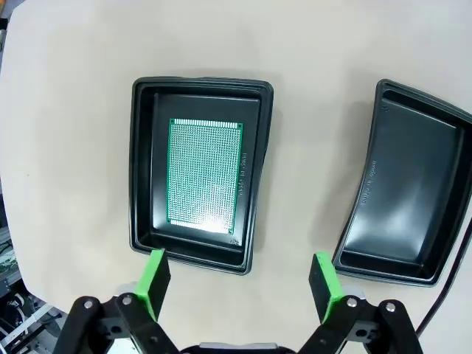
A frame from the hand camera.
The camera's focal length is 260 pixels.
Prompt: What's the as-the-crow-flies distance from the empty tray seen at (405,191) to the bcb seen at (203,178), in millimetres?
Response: 217 millimetres.

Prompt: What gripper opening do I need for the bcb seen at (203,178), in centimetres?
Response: 7.9 centimetres.

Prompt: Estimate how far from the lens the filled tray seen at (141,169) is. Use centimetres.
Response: 27.1 centimetres.

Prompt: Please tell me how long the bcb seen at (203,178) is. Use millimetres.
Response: 119 millimetres.

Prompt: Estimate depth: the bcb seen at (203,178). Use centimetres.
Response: 27.9 centimetres.

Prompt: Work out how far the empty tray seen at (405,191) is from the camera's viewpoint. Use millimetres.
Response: 239 millimetres.

